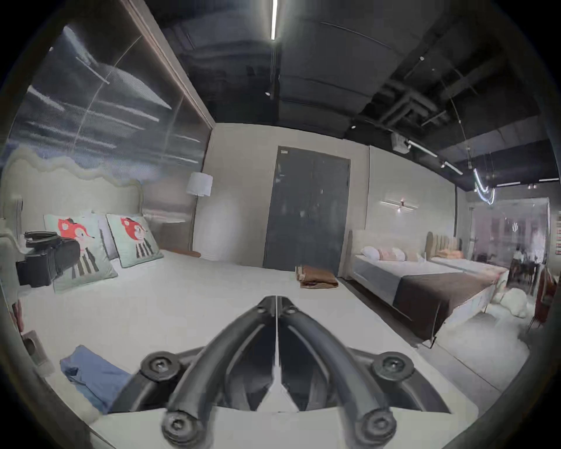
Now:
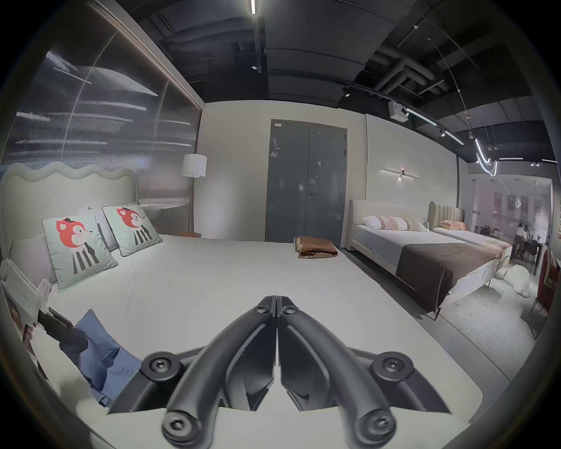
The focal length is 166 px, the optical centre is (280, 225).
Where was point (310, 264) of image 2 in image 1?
[311, 292]
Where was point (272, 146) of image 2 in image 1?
[277, 173]
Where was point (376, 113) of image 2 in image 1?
[379, 145]
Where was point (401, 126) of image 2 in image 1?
[403, 157]
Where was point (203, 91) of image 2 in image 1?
[215, 111]
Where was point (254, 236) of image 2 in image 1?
[254, 261]
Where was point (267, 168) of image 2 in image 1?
[271, 193]
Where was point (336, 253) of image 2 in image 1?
[336, 284]
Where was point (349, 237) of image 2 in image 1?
[348, 267]
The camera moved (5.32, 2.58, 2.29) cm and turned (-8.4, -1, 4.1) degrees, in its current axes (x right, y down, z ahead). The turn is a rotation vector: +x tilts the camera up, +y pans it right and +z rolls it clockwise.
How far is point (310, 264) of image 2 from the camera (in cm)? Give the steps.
Match in image 1: (311, 292)
Lens distortion: small
Without the rotation = (311, 292) rotated by (8.4, 1, -4.1) degrees = (316, 263)
Disparity in x = 316 − 310 = 6 px, too small to triangulate
Estimated depth ≈ 94.2 cm
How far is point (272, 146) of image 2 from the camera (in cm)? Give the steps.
Match in image 1: (277, 173)
Lens distortion: small
Without the rotation = (277, 173) rotated by (8.4, 1, -4.1) degrees = (275, 145)
Disparity in x = 275 − 272 = 3 px, too small to triangulate
Estimated depth ≈ 271.7 cm
